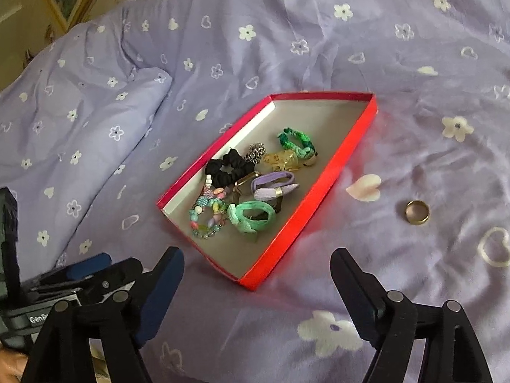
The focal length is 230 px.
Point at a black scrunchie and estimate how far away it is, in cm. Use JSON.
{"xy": [243, 167], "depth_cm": 30.0}
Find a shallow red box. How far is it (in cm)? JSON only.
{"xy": [335, 119], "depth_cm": 30.1}
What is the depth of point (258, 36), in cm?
46.4
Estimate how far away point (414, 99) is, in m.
0.241
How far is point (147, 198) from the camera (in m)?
0.382
